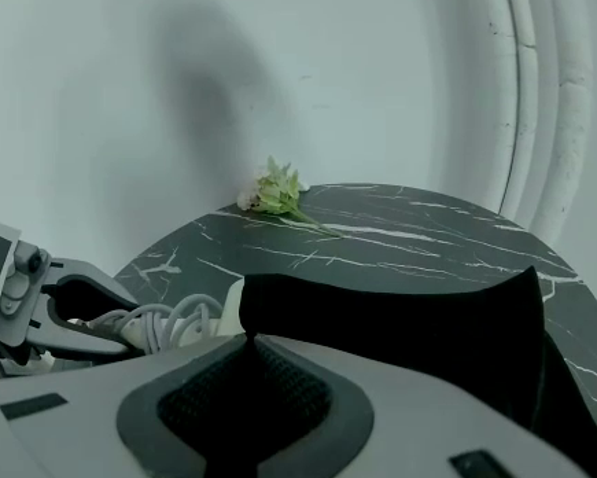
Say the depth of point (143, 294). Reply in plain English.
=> It's roughly 0.251 m from the lens.
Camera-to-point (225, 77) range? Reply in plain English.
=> Roughly 0.384 m from the viewpoint.
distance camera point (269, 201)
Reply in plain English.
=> About 0.439 m.
